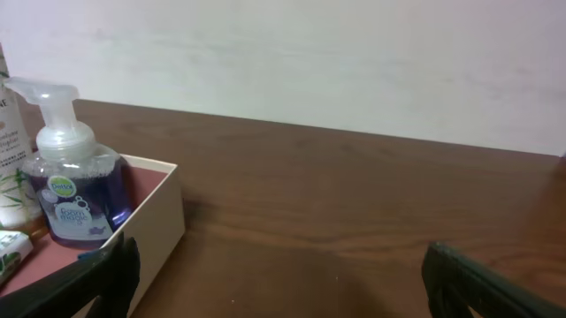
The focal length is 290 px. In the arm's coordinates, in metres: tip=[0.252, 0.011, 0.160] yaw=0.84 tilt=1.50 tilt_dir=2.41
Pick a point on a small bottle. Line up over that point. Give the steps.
Small bottle: at (73, 169)
Going straight down, the gripper lands: below the image
Error right in the image ≈ -0.173 m
Error up in the image ≈ 0.139 m
Image right, in the arm's axes = (cos(yaw), sin(yaw)) = (cos(0.84), sin(0.84)) = (0.667, 0.745)
Image up, in the arm's axes = (-sin(yaw), cos(yaw)) = (-0.745, 0.667)
Move = error right × image right + error up × image up = -0.173 × (0.667, 0.745) + 0.139 × (-0.745, 0.667) = (-0.219, -0.036) m
Target = tip + move = (0.252, 0.011) + (-0.219, -0.036) = (0.033, -0.025) m
Distance to move = √((-0.219)² + (-0.036)²) = 0.222 m
Lined up already (within 0.02 m)? 0.222 ≥ 0.02, so no
